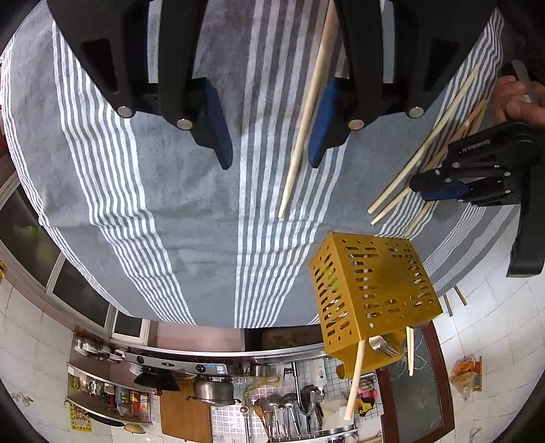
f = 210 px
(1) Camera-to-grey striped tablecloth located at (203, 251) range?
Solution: 23.9 cm.
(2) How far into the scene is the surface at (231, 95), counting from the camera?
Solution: 12.7 cm.
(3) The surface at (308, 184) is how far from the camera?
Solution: 18.7 cm.
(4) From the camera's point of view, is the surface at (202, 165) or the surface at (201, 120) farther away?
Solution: The surface at (202, 165).
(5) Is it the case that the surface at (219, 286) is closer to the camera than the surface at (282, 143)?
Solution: No.
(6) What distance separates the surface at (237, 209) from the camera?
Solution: 19.9 cm.
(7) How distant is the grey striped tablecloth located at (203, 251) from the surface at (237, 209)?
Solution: 7.9 cm.
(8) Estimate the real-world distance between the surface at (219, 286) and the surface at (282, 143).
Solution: 23.6 cm.
